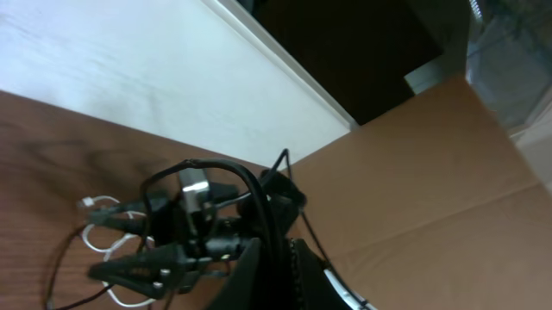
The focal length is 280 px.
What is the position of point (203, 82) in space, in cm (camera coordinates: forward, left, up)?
(61.0, 16.2, 16.0)

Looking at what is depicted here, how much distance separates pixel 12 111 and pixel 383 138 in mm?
1023

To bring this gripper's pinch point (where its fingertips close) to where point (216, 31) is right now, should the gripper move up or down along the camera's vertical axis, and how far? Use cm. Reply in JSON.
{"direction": "up", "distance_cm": 26.0}

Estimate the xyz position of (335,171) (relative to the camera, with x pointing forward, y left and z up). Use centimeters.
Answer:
(111.9, -23.0, -6.5)

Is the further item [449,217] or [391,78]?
[391,78]

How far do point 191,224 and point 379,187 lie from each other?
2.814 ft

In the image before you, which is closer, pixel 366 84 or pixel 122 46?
pixel 122 46

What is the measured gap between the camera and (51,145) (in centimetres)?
49.7

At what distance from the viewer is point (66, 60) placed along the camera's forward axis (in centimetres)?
46.2

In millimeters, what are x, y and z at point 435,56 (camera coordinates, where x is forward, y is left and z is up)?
(966, -546, 345)

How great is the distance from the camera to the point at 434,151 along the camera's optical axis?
37.49 inches

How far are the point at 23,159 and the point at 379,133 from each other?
100.9 centimetres

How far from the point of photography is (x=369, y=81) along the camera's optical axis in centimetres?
95.5

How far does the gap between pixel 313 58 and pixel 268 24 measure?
19.2 cm

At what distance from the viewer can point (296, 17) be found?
68.9cm

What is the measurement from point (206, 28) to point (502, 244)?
38.67 inches

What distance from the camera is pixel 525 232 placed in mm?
796

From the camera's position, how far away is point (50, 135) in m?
0.503

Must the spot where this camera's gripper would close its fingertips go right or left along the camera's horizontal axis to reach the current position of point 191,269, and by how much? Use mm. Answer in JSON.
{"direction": "left", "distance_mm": 87}

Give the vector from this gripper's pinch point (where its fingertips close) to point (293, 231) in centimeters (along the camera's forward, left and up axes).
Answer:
(99.9, -6.2, -26.2)

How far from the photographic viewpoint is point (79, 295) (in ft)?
1.408

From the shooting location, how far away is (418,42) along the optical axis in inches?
34.54

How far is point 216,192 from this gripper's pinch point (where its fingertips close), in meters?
0.204

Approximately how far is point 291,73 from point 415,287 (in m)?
0.788

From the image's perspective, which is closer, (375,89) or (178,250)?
(178,250)

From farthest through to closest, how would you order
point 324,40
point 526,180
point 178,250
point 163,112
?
point 526,180, point 324,40, point 163,112, point 178,250

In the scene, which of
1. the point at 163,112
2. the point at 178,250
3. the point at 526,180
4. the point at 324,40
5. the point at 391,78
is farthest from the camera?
the point at 391,78
